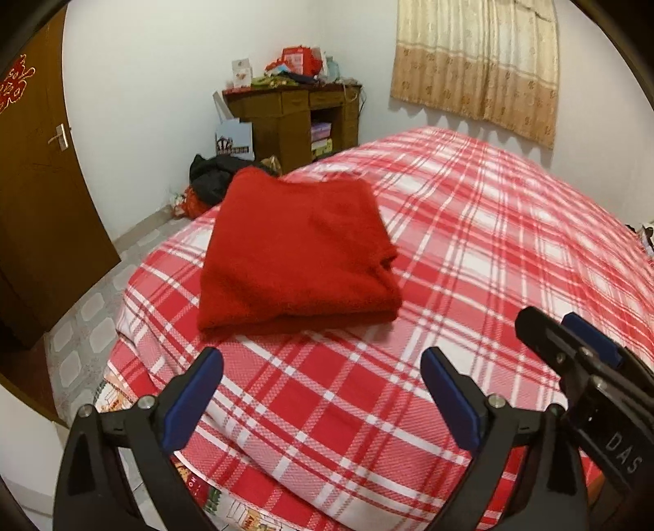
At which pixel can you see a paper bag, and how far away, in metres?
(234, 141), 1.551 metres

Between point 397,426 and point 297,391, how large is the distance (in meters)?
0.081

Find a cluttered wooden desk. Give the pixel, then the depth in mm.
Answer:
(294, 119), 1436 mm

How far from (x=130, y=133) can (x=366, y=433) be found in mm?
1800

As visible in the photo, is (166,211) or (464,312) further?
(166,211)

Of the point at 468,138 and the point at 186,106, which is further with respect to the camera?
the point at 186,106

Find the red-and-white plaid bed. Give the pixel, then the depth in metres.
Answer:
(491,253), 0.303 metres

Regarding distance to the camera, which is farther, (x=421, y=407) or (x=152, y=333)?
(x=152, y=333)

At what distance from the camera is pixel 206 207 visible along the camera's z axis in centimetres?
147.0

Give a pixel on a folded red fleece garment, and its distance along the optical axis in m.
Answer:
[296,253], 0.218 m

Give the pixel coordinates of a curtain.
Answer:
[478, 61]

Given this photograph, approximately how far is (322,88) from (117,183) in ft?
5.175

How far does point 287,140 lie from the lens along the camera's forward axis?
1496 millimetres

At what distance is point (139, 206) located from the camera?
1314 millimetres

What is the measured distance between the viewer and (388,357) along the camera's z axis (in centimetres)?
19.7

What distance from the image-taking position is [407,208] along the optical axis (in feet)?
1.219

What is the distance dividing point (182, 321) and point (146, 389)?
0.090 meters

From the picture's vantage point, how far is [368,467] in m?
0.137

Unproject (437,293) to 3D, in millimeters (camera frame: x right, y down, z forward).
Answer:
(127, 16, 246)

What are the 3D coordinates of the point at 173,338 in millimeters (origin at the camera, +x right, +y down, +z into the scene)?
(-136, 56, 201)

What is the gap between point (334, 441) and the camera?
15.2 centimetres

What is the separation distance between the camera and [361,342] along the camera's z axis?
20.6 cm
